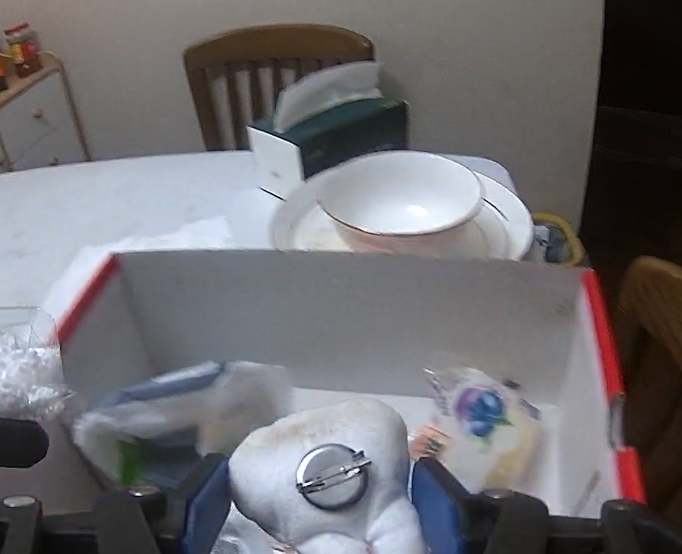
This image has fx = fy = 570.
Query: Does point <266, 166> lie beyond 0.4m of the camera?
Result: yes
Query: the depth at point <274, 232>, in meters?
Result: 0.440m
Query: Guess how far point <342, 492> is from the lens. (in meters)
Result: 0.133m
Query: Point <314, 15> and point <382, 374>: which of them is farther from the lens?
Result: point <314, 15>
